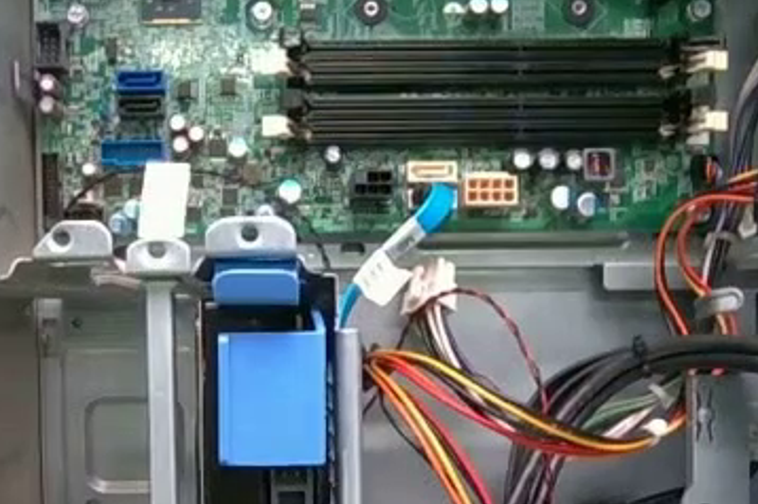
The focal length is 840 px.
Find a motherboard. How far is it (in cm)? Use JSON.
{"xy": [325, 15], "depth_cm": 30.1}
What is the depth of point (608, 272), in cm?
31.1
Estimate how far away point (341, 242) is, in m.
0.310
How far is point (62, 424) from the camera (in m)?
0.319
